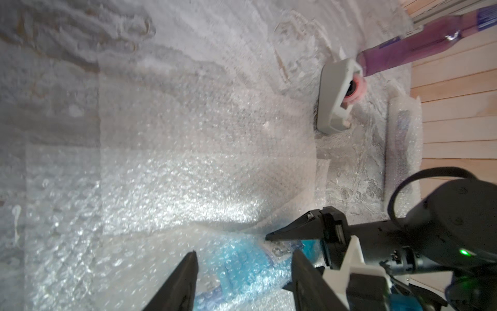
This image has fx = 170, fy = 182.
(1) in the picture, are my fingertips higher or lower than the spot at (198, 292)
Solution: Higher.
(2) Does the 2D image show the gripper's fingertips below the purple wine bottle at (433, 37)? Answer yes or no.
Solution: Yes.
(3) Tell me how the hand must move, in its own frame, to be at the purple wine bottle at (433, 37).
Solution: 12.4 in to the right; 5.0 in up; 11.0 in forward.
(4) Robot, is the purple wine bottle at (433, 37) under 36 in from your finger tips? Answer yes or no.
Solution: Yes.
